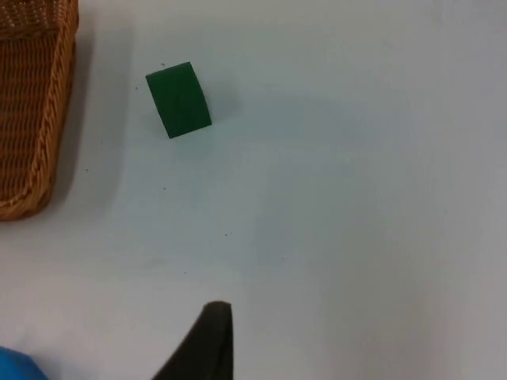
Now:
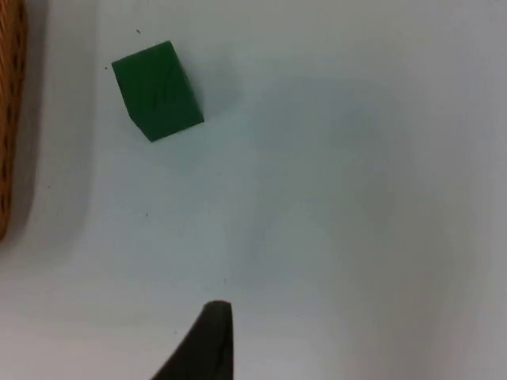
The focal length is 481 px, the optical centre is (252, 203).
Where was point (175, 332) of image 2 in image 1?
[184, 277]
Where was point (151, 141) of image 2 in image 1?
[171, 137]
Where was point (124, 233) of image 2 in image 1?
[146, 203]
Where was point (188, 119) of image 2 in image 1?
[201, 122]
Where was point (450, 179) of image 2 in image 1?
[399, 166]
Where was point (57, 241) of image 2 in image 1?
[91, 210]
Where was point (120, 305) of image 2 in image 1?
[140, 257]
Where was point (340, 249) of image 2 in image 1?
[316, 216]
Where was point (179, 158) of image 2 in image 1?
[191, 150]
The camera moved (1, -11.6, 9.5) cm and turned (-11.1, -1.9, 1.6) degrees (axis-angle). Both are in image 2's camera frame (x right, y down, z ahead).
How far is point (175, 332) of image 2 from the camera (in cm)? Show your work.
In image 1: (184, 277)
Lens distortion: small
Corrected for the turn = (184, 277) rotated by (11.1, 1.9, -1.6) degrees = (202, 185)
Shift in y = 185 - 332 = -147 px
Pixels from centre = 185 - 203 = -18 px
Depth = (focal length · move down - pixels from centre · move ahead) / shift = (481 · (-11.6) - (-18) · 9.5) / (-147) = (-5579.6 - (-171)) / (-147) = -5408.6 / (-147) = 36.8 cm
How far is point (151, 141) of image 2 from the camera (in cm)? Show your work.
In image 1: (171, 137)
Lens distortion: small
Corrected for the turn = (171, 137) rotated by (11.1, 1.9, -1.6) degrees = (181, 41)
Shift in y = 41 - 141 = -100 px
Pixels from centre = 41 - 203 = -162 px
Depth = (focal length · move down - pixels from centre · move ahead) / shift = (481 · (-11.6) - (-162) · 9.5) / (-100) = (-5579.6 - (-1539)) / (-100) = -4040.6 / (-100) = 40.4 cm
